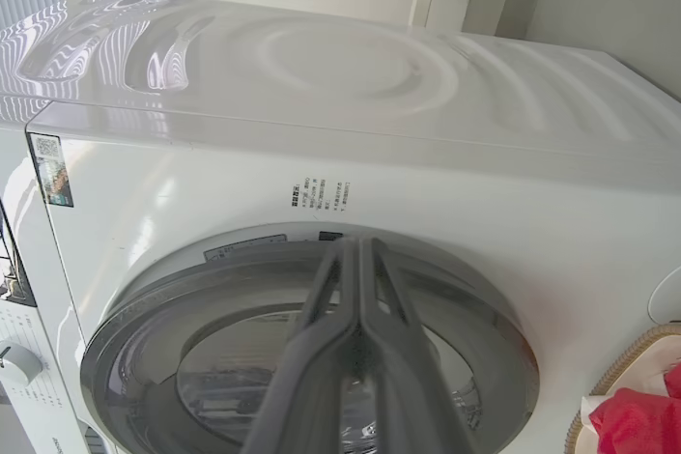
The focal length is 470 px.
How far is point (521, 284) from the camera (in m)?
0.480
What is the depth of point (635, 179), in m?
0.427
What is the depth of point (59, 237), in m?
0.444
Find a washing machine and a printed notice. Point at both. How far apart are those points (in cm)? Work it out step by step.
Washing machine: pixel (153, 145), depth ≈ 39.5 cm
Printed notice: pixel (320, 193), depth ≈ 42.0 cm
Difference across the image ≈ 14.4 cm
Depth difference = 42.0 − 39.5 = 2.5 cm
Straight-line distance = √(difference across the image² + depth difference²) = √(14.4² + 2.5²) = 14.6 cm
